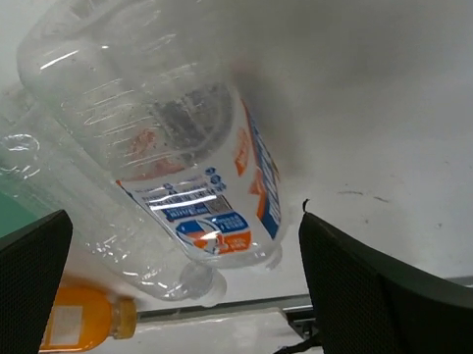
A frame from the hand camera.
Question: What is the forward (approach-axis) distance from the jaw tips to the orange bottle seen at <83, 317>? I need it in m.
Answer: I'd say 0.048 m.

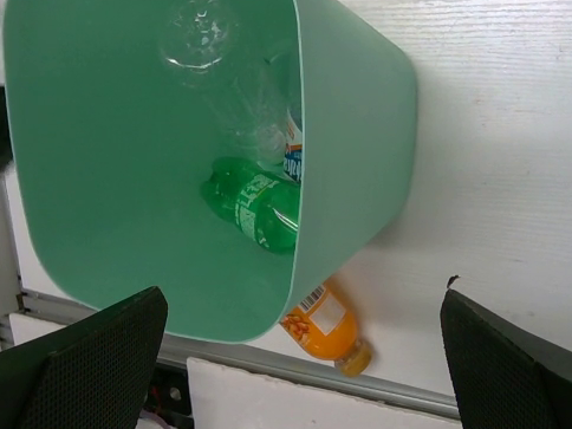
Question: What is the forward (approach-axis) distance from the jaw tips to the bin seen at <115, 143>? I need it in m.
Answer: I'd say 0.201 m.

